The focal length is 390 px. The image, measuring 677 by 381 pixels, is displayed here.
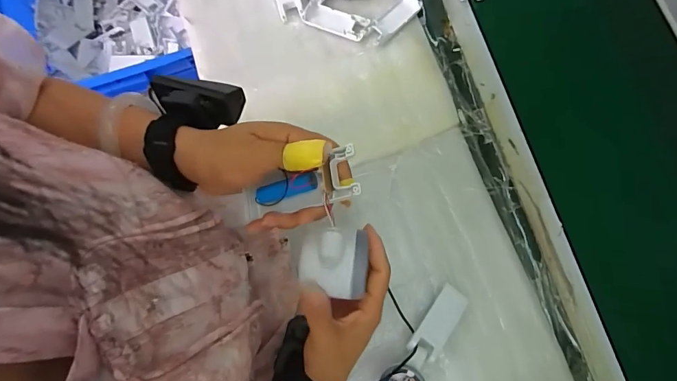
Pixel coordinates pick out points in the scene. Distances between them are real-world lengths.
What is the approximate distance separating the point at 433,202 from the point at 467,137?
0.11 metres

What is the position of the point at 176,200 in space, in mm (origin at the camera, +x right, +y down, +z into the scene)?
(-122, 8, 311)

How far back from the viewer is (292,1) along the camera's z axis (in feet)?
2.08

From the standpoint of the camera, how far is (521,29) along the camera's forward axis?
75.7 cm

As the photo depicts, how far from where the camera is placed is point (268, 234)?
0.43 metres

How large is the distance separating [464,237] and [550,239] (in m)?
0.12

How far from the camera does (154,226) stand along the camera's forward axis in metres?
0.28

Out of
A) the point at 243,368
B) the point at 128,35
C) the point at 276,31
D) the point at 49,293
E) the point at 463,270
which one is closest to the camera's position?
the point at 49,293

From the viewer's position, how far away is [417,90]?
580 mm

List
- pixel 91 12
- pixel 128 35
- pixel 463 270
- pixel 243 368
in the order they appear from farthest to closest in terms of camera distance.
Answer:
pixel 91 12, pixel 128 35, pixel 463 270, pixel 243 368

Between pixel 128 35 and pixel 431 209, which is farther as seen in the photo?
pixel 128 35

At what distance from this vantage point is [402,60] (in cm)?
59.5

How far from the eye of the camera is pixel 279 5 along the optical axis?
63.9 centimetres

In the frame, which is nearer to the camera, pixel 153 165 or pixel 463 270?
pixel 153 165

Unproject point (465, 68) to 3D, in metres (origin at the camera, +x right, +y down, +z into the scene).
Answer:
(0.201, -0.192, 0.596)

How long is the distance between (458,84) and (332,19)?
225mm

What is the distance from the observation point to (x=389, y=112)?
1.900ft

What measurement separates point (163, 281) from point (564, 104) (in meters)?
0.79

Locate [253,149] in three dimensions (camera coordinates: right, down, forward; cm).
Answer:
(-5.9, -2.9, 28.4)

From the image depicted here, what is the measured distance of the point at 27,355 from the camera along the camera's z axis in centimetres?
20.0

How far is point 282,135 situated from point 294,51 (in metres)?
0.39

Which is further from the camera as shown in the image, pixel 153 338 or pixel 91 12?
pixel 91 12

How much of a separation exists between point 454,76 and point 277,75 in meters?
0.28
